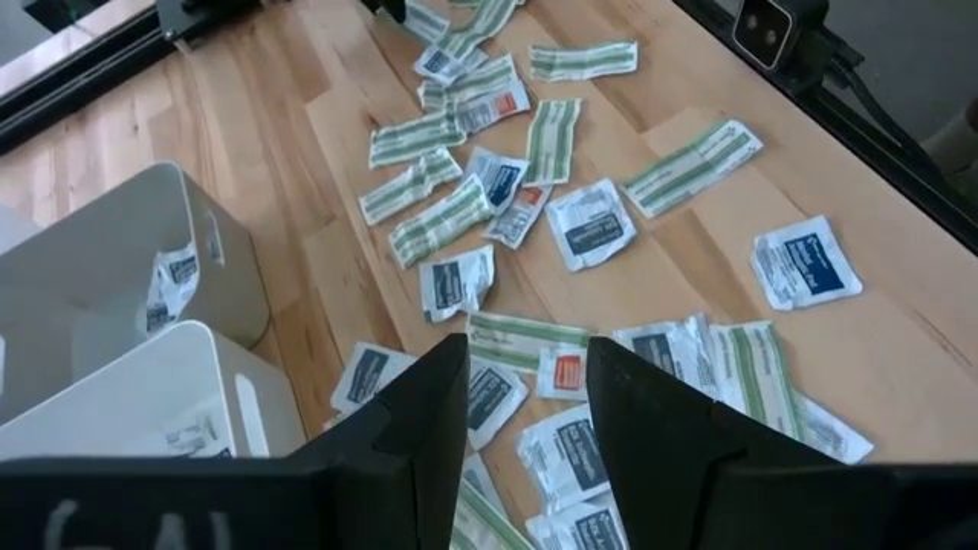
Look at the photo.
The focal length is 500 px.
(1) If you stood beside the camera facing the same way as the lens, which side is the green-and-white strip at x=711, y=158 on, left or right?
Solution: right
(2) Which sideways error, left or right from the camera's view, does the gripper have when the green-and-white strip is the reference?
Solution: left
